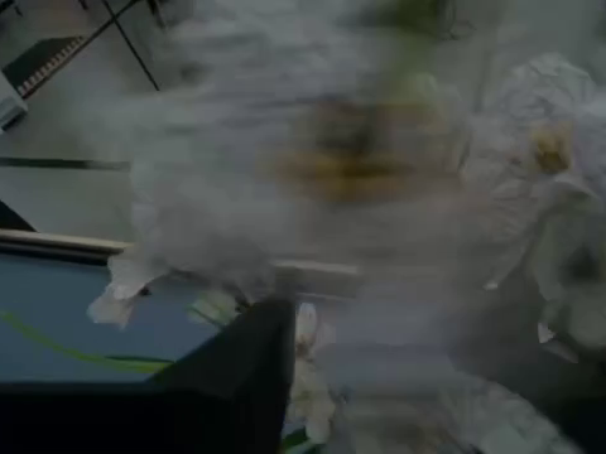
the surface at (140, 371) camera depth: 0.43 m
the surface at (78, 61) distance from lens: 3.06 m
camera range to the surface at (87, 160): 2.22 m
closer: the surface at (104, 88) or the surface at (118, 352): the surface at (118, 352)
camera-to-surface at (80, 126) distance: 2.46 m
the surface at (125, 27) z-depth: 3.26 m
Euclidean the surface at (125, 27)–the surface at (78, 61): 0.48 m
